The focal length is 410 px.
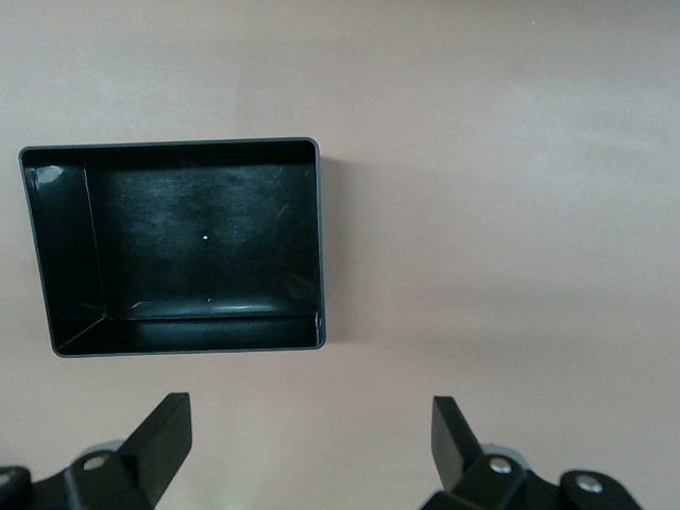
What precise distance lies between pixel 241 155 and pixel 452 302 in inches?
13.72

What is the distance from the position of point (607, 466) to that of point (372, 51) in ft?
2.31

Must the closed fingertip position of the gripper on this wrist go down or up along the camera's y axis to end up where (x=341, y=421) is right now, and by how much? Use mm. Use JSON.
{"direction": "down", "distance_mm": 185}

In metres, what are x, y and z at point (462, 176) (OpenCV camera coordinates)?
(0.160, -0.106, 0.547)

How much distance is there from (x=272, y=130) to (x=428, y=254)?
26.6 cm

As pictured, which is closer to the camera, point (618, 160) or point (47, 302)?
point (47, 302)

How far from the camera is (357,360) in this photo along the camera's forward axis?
1.944 ft

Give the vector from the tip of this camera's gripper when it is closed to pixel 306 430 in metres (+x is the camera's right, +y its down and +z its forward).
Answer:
(-0.043, 0.200, 0.447)

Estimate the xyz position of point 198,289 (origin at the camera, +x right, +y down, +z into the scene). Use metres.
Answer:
(-0.200, 0.045, 0.567)

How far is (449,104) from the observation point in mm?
530

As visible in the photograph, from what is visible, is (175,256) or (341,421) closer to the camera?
(175,256)

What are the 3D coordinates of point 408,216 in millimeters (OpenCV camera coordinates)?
(89, -55, 556)

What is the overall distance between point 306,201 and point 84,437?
483 mm

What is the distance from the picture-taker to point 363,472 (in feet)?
2.05

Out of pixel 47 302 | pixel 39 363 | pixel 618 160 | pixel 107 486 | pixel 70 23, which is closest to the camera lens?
pixel 107 486

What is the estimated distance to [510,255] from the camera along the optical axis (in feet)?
1.86

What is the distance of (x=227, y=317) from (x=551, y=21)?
22.58 inches

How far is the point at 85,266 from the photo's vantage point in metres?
0.53

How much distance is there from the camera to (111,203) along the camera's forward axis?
0.54 meters

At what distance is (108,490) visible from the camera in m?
0.10

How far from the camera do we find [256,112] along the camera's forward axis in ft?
1.73

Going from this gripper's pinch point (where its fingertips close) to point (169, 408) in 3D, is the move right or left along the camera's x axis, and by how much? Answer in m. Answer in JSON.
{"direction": "left", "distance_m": 0.047}

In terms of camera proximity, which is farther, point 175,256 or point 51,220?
point 175,256

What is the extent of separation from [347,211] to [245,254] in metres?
0.15

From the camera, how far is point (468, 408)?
610 millimetres

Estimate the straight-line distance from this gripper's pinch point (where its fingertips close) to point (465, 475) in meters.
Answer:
0.07

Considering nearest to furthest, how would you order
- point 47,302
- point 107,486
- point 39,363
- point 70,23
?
point 107,486 < point 47,302 < point 70,23 < point 39,363
